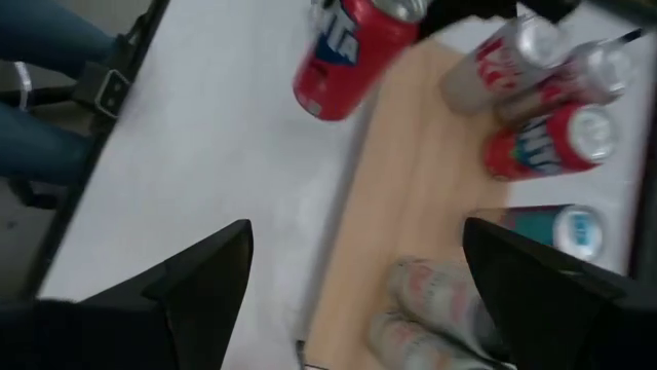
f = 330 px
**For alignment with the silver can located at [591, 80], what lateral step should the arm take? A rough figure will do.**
9in to the right

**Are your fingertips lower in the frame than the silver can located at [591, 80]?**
yes

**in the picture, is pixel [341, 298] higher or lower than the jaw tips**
lower

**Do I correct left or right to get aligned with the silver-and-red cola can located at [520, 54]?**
right

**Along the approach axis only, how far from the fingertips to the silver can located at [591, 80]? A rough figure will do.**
about 9in

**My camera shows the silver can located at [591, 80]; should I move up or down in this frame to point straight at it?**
up

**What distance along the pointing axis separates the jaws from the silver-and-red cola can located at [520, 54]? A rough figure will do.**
about 9in

